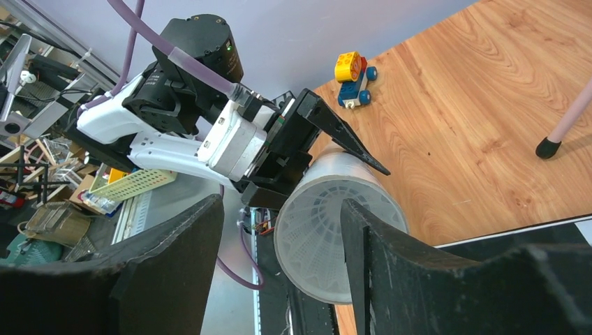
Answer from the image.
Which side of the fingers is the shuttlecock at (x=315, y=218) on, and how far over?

1.8 centimeters to the right

